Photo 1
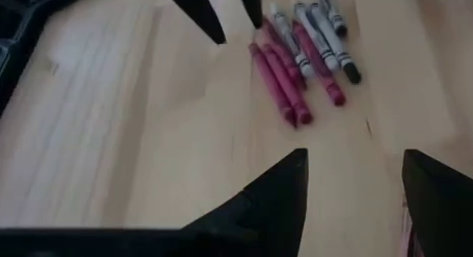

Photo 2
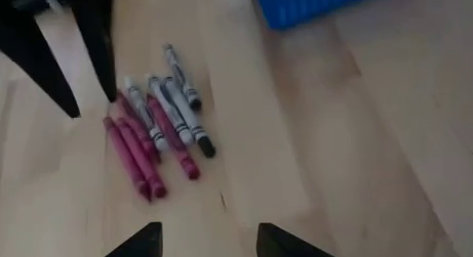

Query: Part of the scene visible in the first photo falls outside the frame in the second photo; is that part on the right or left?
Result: Left
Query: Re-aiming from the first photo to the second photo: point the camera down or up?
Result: Up
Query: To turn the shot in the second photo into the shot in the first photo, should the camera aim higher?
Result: No
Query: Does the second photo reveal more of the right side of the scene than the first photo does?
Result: Yes
